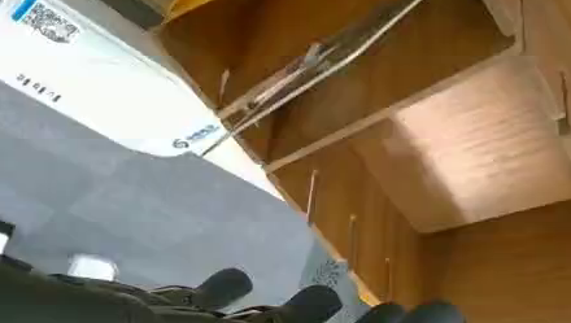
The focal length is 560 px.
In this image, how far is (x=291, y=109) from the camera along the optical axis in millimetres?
204

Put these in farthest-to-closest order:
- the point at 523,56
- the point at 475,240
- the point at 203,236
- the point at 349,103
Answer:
the point at 203,236 → the point at 475,240 → the point at 349,103 → the point at 523,56

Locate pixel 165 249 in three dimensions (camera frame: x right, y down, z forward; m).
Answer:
(-0.570, 0.421, 2.673)

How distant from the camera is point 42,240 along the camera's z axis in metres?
2.750

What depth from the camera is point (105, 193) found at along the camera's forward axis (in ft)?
7.297

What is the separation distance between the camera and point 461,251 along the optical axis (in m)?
0.237

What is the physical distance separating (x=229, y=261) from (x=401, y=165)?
99.98 inches

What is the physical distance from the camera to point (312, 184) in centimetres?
21.4

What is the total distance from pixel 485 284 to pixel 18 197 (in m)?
2.450

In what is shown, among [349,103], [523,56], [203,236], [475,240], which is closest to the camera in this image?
[523,56]

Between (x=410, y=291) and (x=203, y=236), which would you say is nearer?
(x=410, y=291)

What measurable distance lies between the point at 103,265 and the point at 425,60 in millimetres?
3000

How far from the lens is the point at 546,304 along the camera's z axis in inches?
7.85

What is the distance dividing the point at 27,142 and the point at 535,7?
6.675 feet

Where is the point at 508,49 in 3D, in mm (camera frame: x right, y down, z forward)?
(53, -27, 135)

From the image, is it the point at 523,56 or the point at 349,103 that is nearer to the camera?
the point at 523,56

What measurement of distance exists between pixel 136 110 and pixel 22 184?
2.178 meters

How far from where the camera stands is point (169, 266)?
286.0 cm

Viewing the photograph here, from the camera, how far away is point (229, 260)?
105.62 inches

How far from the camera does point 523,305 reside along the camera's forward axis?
0.676 ft

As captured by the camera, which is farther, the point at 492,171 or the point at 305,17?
the point at 492,171

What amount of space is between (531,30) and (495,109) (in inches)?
2.44

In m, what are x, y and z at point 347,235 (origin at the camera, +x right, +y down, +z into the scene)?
(0.024, 0.029, 0.221)
